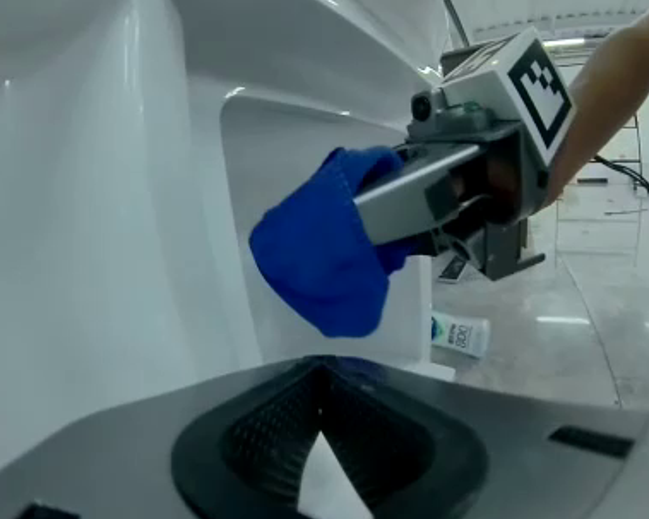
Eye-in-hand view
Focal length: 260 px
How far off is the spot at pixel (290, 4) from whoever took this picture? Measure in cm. 8.0 centimeters
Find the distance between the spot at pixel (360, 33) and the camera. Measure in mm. 112 millimeters
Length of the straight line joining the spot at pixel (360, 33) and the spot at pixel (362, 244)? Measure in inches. 4.6 inches
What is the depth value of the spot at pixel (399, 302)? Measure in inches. 12.8 inches
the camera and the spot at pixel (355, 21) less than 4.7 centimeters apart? No
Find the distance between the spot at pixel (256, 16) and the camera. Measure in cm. 8.0 centimeters
